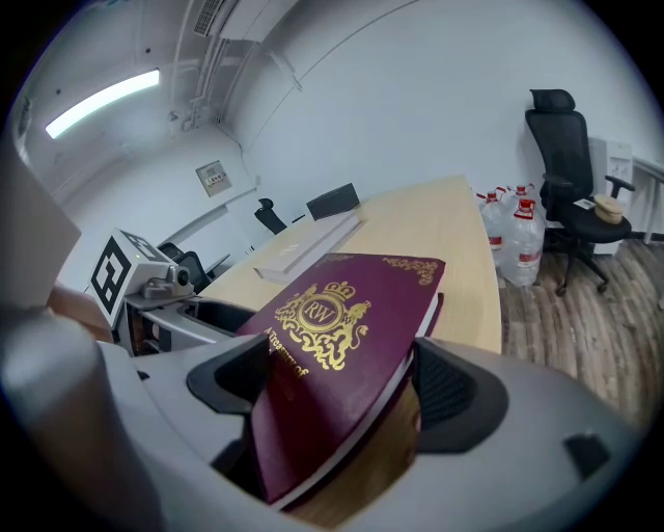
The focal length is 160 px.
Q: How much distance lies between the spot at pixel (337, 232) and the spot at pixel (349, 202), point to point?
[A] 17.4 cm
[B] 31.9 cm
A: [B]
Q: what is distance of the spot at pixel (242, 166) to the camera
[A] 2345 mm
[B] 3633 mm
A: [A]
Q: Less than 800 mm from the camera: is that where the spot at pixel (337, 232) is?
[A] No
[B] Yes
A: [B]
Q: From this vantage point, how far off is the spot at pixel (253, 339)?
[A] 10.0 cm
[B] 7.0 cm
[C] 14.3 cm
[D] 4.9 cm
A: [B]
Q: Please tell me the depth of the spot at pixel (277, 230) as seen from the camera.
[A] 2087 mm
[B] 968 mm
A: [A]
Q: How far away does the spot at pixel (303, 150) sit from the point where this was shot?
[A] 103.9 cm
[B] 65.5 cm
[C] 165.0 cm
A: [C]
